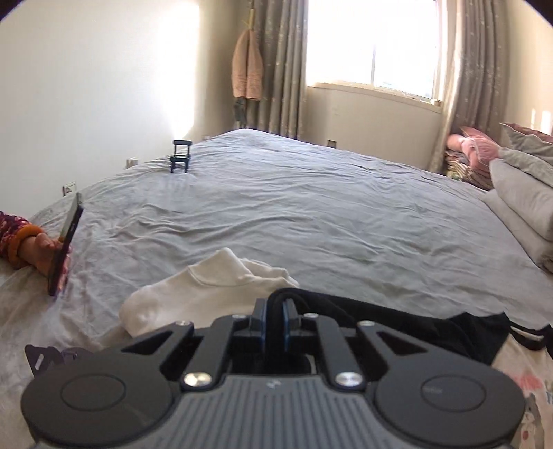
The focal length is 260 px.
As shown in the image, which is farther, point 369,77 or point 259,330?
point 369,77

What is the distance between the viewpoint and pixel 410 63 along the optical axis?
5.476ft

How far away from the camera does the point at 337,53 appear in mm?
1827

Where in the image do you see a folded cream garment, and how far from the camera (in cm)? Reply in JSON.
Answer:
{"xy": [207, 290], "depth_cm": 29.3}

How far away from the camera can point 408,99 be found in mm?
1759

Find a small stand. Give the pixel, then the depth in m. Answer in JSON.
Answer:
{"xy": [181, 155], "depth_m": 0.833}

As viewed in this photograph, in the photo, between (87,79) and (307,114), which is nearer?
(87,79)

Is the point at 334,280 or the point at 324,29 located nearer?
the point at 334,280

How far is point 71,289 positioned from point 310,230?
46.0cm

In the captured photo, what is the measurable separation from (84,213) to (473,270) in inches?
36.18

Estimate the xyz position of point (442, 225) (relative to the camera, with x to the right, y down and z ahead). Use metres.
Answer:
(0.481, -0.052, 0.619)

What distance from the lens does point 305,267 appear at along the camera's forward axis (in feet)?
1.368

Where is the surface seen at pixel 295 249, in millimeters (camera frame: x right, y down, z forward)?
(39, 12, 457)

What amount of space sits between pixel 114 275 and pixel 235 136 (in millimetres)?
1172

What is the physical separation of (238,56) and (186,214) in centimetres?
196.6

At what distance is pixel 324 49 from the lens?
183.3 cm

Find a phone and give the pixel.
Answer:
(59, 249)

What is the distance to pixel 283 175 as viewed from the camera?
837mm

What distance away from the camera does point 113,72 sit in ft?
3.622

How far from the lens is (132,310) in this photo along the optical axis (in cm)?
27.2
